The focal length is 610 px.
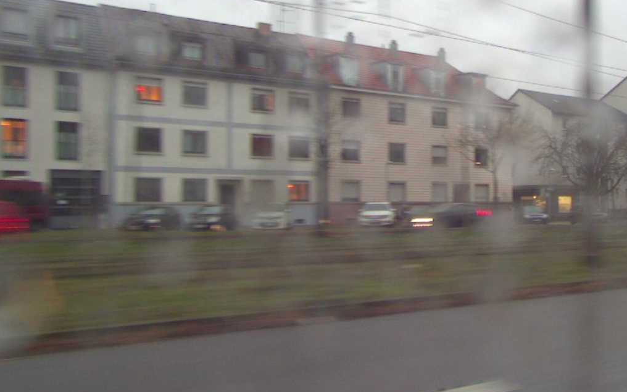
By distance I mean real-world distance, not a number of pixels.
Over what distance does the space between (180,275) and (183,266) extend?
90cm

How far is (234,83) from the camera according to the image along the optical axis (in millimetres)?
41640

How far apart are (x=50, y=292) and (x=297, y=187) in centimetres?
3613

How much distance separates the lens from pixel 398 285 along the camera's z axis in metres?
8.25

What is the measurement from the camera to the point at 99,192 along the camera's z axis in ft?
125

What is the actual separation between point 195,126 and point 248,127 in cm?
349

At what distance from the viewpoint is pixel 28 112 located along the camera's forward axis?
36.4 metres

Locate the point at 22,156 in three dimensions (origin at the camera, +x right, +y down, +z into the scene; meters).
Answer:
(-16.21, -2.13, 36.22)

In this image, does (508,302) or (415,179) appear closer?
(508,302)

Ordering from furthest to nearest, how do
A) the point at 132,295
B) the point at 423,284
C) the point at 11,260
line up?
the point at 11,260 → the point at 423,284 → the point at 132,295

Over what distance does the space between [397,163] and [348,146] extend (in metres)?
4.22

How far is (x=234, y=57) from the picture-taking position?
42.5m

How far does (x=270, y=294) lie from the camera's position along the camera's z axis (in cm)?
770

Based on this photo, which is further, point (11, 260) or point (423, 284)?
point (11, 260)

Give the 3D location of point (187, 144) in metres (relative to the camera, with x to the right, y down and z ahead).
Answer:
(-8.04, -3.22, 40.53)

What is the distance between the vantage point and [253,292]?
773cm

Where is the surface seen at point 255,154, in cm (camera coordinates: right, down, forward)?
(-385, -278, 4229)

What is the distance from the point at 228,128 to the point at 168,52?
5.89 meters

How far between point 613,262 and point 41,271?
9829 millimetres

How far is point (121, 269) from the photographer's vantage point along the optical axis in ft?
35.0

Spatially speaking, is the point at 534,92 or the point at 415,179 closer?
the point at 415,179

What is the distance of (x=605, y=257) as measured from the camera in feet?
35.9

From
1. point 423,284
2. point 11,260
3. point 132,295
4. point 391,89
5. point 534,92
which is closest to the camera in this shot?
point 132,295
